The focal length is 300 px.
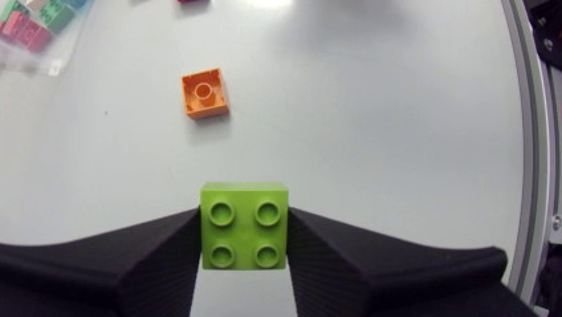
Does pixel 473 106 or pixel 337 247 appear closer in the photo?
pixel 337 247

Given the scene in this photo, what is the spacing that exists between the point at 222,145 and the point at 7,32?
0.21 m

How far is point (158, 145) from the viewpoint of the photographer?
23.3 cm

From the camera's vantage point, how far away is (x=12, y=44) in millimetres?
158

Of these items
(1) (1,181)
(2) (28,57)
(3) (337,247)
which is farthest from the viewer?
(1) (1,181)

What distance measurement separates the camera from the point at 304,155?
236mm

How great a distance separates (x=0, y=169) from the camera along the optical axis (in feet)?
0.73

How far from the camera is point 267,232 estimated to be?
10.7 centimetres

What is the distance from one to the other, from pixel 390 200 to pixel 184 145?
17.4 cm

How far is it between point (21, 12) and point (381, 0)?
329 millimetres

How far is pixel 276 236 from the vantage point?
0.11 meters

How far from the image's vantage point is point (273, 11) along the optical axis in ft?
0.82

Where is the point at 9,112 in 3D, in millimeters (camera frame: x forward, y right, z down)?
(231, -299, -46)

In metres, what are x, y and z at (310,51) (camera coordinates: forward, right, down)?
(0.246, 0.027, -0.092)

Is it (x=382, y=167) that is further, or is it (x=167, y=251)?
(x=382, y=167)

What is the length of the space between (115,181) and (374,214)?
217mm

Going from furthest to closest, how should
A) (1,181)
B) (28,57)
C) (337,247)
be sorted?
(1,181)
(28,57)
(337,247)

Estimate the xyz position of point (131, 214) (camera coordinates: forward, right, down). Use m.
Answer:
(0.226, -0.123, 0.049)

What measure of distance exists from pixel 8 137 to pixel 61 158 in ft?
0.30

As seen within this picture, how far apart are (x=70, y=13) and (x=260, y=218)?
281 mm

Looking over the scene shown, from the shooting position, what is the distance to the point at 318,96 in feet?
0.79

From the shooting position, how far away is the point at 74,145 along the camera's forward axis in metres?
0.23

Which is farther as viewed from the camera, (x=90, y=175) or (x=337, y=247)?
(x=90, y=175)
